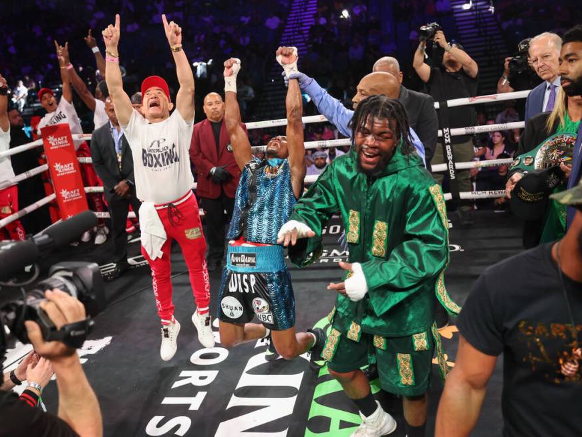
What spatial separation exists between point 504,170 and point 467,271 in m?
1.81

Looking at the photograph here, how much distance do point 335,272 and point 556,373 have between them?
3.08 m

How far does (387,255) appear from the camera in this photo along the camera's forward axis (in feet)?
7.15

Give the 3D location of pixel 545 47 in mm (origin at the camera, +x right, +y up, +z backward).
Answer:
(1578, 1061, -3319)

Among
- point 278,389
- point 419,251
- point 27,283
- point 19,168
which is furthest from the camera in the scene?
point 19,168

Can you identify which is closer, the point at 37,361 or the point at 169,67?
the point at 37,361

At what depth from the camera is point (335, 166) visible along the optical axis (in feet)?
7.58

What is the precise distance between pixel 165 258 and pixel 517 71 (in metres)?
3.39

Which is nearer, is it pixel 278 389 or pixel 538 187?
pixel 538 187

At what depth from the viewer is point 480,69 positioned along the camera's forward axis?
819cm

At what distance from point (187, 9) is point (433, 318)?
9.35 m

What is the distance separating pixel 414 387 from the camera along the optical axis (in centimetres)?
216

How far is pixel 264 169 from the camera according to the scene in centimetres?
290

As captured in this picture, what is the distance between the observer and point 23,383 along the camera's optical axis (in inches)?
115

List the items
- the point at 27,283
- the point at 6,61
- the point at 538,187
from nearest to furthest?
1. the point at 27,283
2. the point at 538,187
3. the point at 6,61

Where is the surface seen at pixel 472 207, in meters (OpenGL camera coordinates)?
(1.92, 0.11, -5.66)

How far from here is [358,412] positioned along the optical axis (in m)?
2.65

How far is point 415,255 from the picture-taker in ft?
6.63

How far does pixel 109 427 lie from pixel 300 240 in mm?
1417

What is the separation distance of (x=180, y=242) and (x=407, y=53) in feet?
19.6

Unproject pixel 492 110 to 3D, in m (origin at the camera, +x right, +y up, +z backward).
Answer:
(2.92, 1.57, -7.77)

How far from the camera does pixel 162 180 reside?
3309 millimetres

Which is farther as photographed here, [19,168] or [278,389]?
[19,168]
